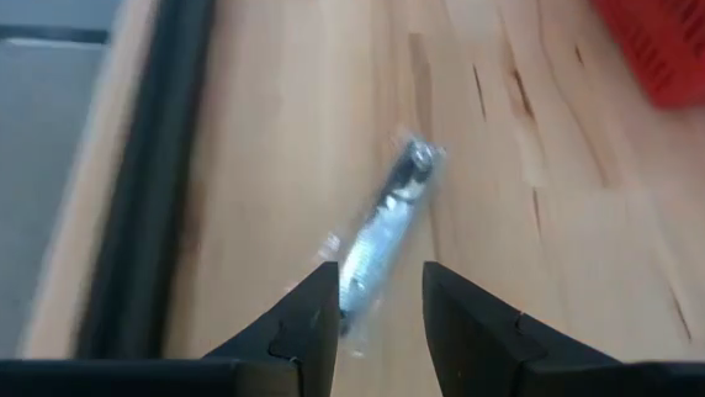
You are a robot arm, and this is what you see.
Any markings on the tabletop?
Yes, it has wood grain with several dark, narrow streaks.
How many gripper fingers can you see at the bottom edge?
Two gripper fingers are visible.
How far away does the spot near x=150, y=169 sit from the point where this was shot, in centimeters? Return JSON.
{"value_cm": 14.4}
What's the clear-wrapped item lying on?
A light wooden surface
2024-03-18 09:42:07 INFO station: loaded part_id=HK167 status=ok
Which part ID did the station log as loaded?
HK167
